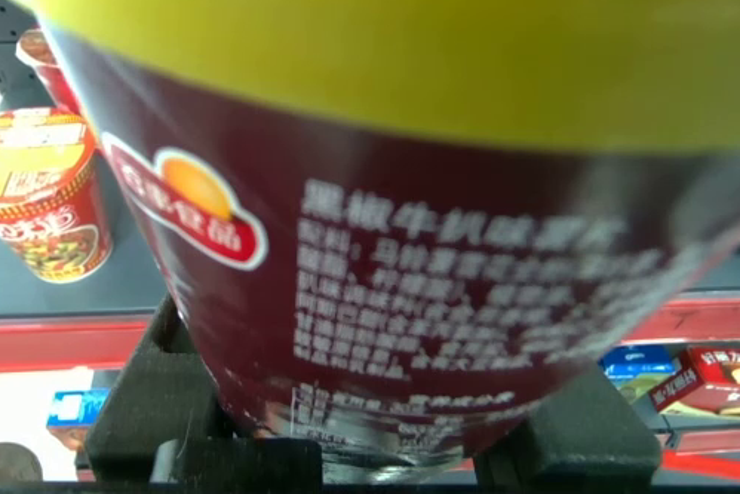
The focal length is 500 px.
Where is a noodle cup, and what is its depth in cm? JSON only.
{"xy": [22, 181], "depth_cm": 29.0}
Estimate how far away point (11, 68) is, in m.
0.494
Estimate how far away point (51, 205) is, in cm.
29.3
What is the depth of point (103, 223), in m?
0.351
